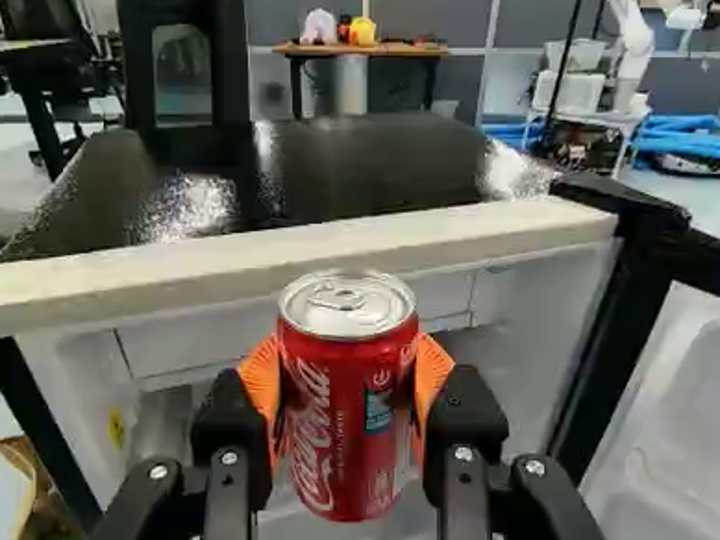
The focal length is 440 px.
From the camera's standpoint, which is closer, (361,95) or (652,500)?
(652,500)

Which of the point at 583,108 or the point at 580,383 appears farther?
the point at 583,108

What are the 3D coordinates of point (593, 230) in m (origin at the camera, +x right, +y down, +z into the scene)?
(0.176, -0.030, 0.341)

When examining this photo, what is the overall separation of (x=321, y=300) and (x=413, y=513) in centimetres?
60.7

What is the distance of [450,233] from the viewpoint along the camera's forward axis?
0.314 m

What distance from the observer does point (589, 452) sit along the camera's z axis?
1.370 feet

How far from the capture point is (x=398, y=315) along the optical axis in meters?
0.178

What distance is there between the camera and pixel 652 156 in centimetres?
301.7

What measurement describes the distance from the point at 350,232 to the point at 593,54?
9.721 feet

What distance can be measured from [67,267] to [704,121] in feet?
12.960

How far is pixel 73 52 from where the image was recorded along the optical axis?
79.83 inches

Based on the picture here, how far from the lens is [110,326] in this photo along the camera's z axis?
257 millimetres

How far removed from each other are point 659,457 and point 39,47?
2.397 meters

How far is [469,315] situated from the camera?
0.474m

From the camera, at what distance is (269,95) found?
11.384ft

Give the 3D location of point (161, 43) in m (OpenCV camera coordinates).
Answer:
(-0.300, -0.343, 0.664)

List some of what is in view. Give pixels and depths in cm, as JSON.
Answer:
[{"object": "black chair", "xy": [189, 17], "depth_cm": 68.7}]

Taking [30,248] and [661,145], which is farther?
[661,145]
